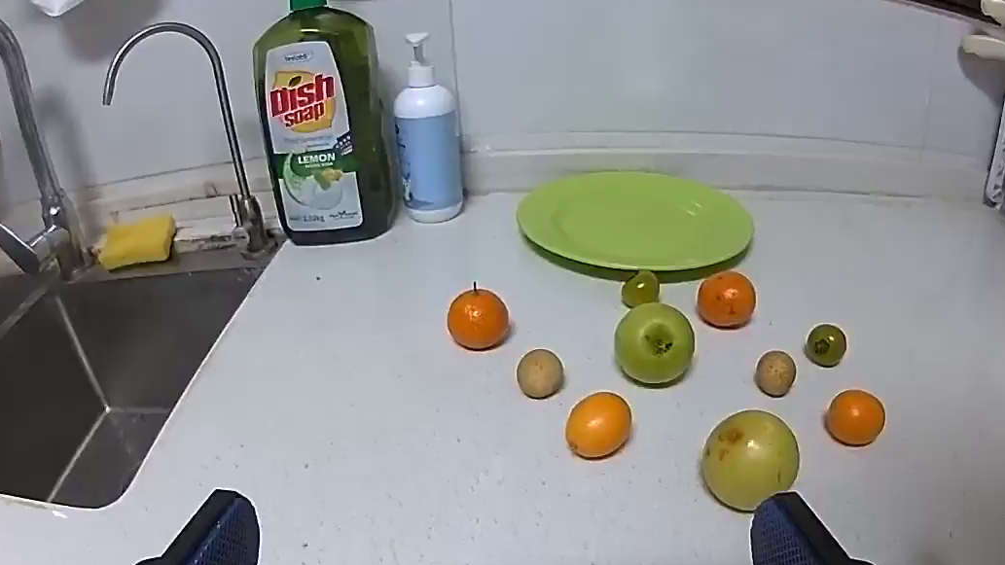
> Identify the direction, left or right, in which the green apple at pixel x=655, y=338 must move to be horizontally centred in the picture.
left
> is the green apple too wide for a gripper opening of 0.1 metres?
no
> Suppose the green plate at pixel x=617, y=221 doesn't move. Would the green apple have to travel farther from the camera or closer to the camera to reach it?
farther
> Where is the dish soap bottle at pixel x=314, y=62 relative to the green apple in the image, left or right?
left
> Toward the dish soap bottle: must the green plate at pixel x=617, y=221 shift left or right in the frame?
left
